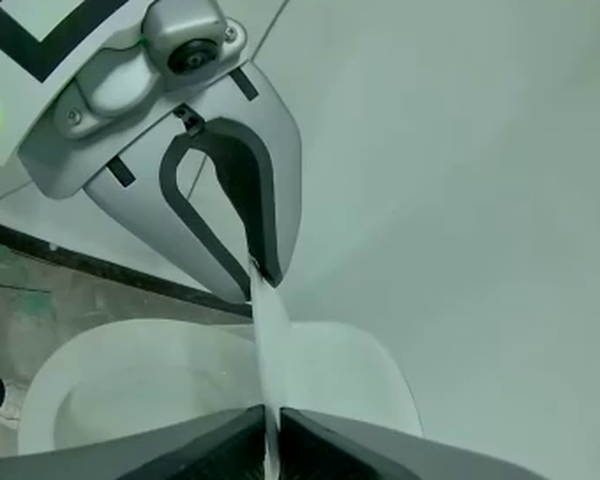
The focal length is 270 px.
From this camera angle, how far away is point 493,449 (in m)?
0.443

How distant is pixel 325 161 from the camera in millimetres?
674

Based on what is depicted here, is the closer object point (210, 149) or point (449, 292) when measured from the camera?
point (210, 149)

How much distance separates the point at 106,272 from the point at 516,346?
1.152m

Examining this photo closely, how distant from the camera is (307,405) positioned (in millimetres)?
437

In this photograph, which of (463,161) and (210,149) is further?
(463,161)

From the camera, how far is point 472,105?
62.9 cm

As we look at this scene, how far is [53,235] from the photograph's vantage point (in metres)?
0.574

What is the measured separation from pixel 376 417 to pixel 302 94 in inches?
25.16

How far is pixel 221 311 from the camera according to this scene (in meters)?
0.994

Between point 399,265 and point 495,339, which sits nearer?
point 495,339

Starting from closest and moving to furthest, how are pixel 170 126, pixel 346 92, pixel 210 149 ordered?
1. pixel 170 126
2. pixel 210 149
3. pixel 346 92

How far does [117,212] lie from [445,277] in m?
0.790

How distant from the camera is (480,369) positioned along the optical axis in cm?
55.4

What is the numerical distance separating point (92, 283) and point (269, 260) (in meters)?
0.820

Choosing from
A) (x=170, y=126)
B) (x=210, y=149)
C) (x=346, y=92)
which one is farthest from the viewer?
(x=346, y=92)

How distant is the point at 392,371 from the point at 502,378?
1.109 ft

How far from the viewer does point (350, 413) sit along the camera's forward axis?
1.369ft

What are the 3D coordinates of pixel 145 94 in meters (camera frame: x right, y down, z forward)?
(-0.054, -0.054, 0.084)

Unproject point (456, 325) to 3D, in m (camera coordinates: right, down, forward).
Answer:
(0.421, 0.216, 0.642)

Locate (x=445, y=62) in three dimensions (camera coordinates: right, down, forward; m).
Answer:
(0.335, -0.413, 0.539)

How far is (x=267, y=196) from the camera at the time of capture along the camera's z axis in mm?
133

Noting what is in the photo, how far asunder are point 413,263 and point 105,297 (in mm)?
954
